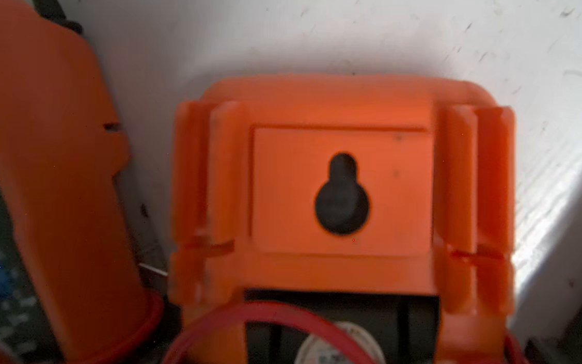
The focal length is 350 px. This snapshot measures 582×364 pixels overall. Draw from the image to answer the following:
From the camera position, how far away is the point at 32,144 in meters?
0.096

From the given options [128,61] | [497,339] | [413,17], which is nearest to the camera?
[497,339]

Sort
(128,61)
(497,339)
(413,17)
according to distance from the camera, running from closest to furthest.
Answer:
1. (497,339)
2. (413,17)
3. (128,61)

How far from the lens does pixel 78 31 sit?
0.408 ft

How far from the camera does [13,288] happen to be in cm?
9.7

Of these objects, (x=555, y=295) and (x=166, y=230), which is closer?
(x=555, y=295)

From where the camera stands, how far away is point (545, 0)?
0.276 feet

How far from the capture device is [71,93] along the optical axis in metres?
0.109

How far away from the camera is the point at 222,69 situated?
11.5 centimetres

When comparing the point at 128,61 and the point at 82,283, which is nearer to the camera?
the point at 82,283

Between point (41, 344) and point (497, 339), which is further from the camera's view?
point (41, 344)

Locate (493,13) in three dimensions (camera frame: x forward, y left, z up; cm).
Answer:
(8.9, -5.8, 4.6)

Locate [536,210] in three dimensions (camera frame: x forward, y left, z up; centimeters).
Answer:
(9.8, -7.7, -0.9)

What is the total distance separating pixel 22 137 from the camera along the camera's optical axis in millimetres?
94

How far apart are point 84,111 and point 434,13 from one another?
0.345 ft

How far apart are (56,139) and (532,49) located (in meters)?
0.132

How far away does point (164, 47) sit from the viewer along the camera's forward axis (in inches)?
4.69

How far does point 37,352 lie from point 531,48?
0.149 m

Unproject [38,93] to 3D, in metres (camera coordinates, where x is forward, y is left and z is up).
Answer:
(0.100, 0.062, 0.022)

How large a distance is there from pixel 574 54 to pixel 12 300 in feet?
0.516

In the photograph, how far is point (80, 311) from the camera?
0.322ft

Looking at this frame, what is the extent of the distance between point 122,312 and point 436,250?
85 mm
